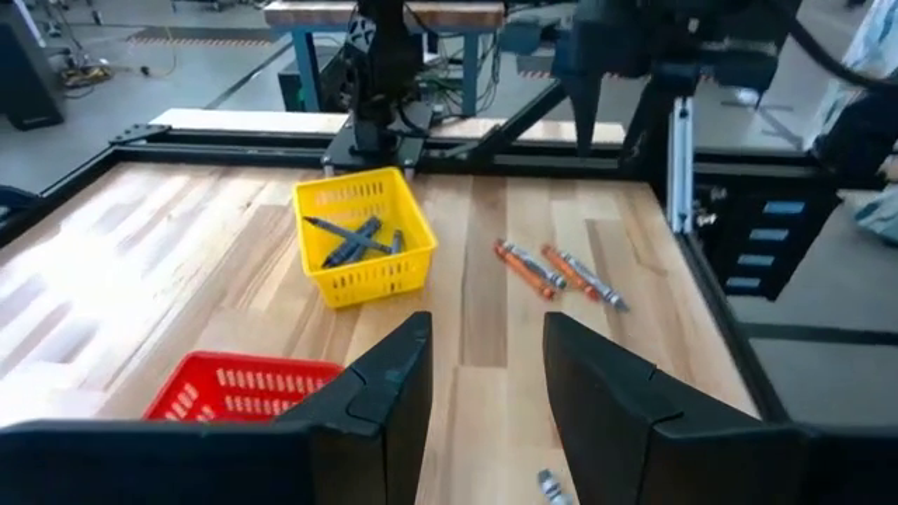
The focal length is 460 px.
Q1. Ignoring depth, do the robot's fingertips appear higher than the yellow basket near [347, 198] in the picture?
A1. No.

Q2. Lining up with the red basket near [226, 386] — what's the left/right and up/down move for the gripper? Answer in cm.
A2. Move 16.8 cm left and 13.7 cm down.

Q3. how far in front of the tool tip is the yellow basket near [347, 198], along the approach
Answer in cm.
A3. I'd say 39.5 cm.

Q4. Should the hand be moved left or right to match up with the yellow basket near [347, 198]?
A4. Left!

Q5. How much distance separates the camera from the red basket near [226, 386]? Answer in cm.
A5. That's 31.4 cm.

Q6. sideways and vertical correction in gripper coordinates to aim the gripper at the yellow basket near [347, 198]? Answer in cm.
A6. Move 12.7 cm left and 5.5 cm down.

